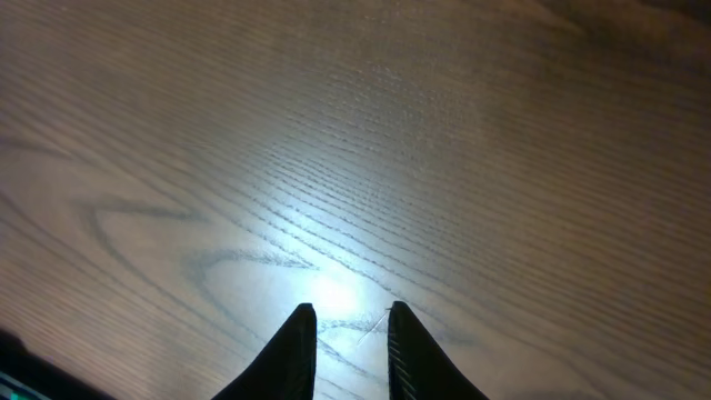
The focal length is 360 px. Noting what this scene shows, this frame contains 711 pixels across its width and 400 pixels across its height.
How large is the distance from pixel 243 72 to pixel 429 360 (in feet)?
0.665

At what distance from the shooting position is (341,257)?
232 mm

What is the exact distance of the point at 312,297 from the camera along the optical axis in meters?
0.243

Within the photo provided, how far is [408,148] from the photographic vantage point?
8.13 inches

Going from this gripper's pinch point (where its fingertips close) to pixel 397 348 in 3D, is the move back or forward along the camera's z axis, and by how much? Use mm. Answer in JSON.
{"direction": "back", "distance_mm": 18}

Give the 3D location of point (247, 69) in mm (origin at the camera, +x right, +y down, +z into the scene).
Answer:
(-63, -78, 217)

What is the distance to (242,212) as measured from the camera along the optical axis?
240mm

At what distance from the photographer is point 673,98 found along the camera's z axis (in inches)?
6.80

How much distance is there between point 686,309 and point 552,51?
0.156 metres

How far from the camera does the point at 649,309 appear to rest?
0.646 feet

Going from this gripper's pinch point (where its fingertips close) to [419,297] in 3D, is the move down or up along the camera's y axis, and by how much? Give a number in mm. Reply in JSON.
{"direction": "down", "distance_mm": 27}

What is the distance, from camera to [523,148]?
0.193m

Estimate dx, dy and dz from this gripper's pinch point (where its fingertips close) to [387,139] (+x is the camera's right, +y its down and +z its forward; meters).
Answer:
(0.020, -0.069, 0.113)

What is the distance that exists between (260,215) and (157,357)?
0.161 metres

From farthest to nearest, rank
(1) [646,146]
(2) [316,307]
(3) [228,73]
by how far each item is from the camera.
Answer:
(2) [316,307] > (3) [228,73] > (1) [646,146]

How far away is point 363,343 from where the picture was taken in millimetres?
243

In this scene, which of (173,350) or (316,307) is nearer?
(316,307)

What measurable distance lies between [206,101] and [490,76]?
0.170 m

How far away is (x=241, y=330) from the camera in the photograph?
263mm

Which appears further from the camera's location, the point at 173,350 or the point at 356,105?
the point at 173,350

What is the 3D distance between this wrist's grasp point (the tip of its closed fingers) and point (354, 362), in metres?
0.172

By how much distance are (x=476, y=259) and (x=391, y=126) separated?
3.64 inches

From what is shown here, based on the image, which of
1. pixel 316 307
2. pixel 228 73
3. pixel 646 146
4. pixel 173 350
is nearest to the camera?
pixel 646 146

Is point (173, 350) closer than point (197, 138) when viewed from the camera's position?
No

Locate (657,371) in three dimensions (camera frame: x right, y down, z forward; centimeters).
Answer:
(17.4, 9.9, 20.4)

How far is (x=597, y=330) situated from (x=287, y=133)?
0.707 ft

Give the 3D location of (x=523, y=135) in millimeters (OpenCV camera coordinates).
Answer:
(91, -34, 191)
